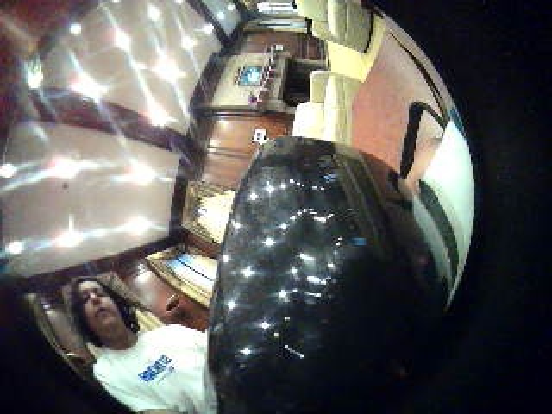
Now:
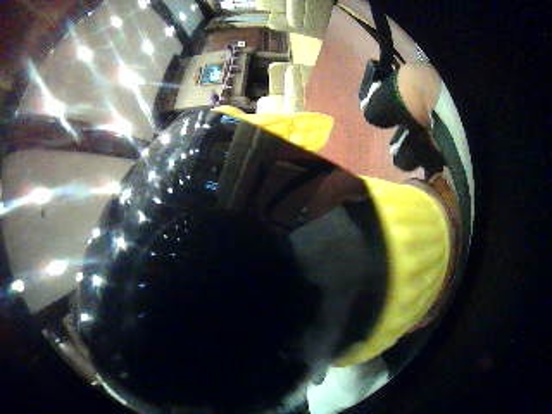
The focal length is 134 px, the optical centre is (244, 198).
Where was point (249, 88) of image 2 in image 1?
[286, 93]
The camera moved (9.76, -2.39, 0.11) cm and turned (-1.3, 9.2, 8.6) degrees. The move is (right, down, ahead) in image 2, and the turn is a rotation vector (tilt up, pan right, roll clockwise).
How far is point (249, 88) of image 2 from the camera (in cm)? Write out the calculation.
Match in image 1: (286, 93)
Lens distortion: too large to triangulate
Depth by eye ≈ 284.5 cm
